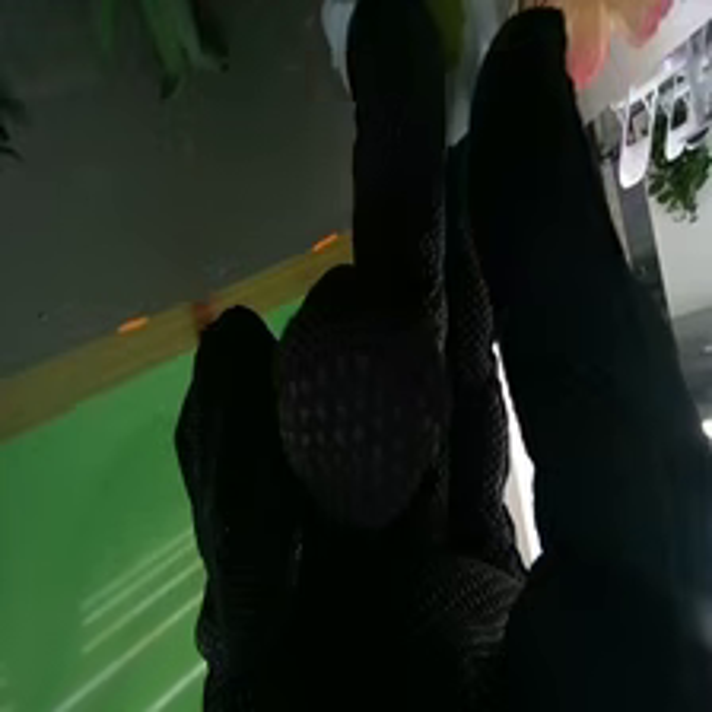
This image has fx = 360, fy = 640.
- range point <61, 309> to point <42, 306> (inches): 0.4
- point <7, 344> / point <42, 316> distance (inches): 0.9
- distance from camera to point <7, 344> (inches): 7.4
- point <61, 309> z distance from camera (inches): 7.4
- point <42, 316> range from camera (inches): 7.2
